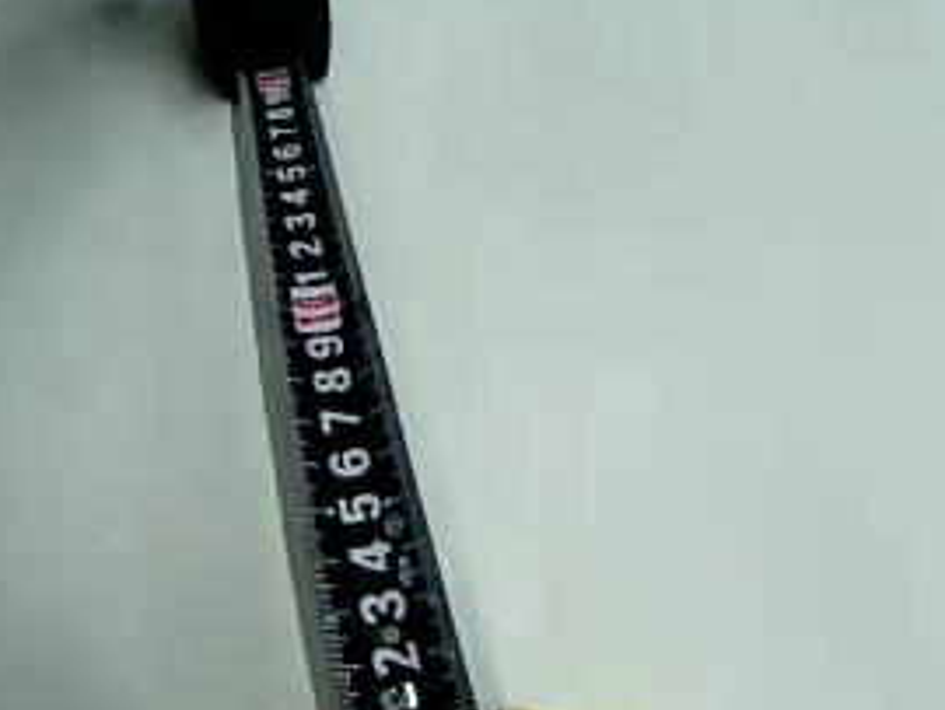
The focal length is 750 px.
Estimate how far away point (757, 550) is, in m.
0.139
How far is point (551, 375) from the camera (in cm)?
16.6
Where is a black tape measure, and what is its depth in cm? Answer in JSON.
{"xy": [365, 564], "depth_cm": 13.5}
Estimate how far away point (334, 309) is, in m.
0.169
